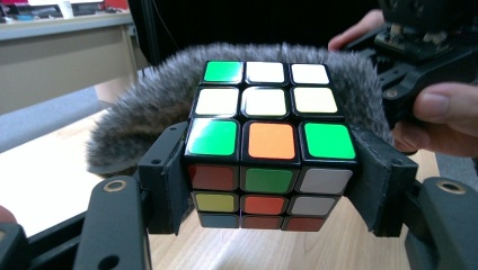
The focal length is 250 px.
Q1. Reading the photo left to right like a line of English text, do you come to the grey fluffy cloth seen at column 153, row 106 before or after the photo's centre?
A1. Before.

Q2. Would you need to add to the grey fluffy cloth seen at column 153, row 106's x-coordinate to reach the centre's x?
A2. Yes.

